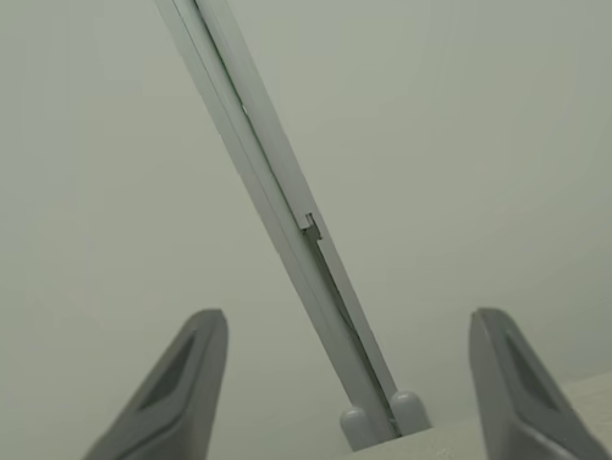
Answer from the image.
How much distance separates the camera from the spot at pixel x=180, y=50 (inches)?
The depth is 27.7 in.

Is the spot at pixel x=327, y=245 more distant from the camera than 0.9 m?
no

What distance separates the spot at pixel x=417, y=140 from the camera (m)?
0.683 m, roughly.

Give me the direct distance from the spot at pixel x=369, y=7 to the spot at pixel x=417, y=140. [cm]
The distance is about 14.9 cm.

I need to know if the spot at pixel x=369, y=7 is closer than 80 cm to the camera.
yes

